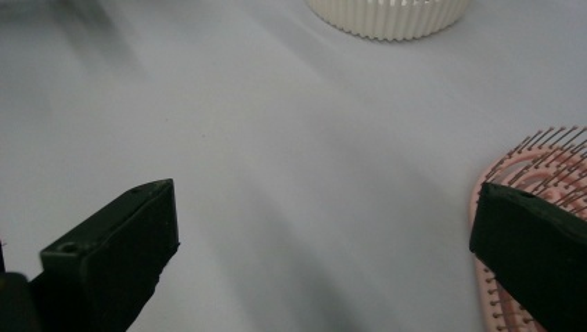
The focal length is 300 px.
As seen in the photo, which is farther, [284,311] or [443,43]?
[443,43]

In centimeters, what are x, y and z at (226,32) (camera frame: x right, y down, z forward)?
(-5.9, -11.8, 26.6)

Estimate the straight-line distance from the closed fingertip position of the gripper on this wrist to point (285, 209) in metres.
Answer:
0.061

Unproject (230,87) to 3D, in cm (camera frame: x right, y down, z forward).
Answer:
(-4.7, -5.9, 22.7)

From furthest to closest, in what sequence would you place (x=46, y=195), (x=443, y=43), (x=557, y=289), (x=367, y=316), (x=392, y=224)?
(x=443, y=43) → (x=46, y=195) → (x=392, y=224) → (x=367, y=316) → (x=557, y=289)

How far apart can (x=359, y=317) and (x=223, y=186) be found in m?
0.102

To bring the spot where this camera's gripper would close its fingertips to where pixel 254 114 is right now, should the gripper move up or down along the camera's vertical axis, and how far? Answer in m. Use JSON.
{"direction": "up", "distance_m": 0.042}

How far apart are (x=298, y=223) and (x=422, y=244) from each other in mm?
64

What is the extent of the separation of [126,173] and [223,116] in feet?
0.239

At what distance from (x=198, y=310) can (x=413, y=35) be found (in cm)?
23.2

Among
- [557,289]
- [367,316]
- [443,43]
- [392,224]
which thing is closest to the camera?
[557,289]

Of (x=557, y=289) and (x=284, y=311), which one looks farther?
(x=284, y=311)

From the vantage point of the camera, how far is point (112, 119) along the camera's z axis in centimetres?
22.1

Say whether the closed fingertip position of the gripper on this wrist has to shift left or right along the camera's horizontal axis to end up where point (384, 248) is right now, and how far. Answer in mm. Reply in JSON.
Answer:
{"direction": "right", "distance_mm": 37}

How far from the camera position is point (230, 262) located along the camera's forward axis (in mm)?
156

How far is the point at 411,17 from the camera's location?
0.212 metres

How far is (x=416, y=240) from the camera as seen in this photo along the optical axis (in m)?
0.153

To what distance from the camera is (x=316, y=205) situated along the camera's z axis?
16.8 centimetres

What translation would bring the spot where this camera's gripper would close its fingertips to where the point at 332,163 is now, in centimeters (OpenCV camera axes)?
(1.5, -0.8, 6.9)

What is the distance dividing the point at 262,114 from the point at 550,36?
22.2 cm

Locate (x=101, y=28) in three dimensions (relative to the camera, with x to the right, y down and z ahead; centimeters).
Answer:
(-18.4, -13.2, 28.7)

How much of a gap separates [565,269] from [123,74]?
0.287m

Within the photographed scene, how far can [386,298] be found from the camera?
140mm

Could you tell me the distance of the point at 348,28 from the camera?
0.240m

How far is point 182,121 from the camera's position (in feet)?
0.698

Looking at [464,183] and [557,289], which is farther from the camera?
[464,183]

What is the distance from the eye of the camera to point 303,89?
0.218 meters
